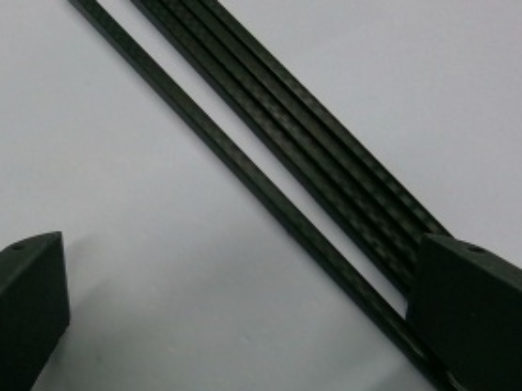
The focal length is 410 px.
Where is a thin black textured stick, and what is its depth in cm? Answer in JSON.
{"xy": [355, 211], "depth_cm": 11.4}
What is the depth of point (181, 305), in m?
0.10
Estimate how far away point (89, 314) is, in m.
0.10
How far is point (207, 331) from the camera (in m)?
0.10
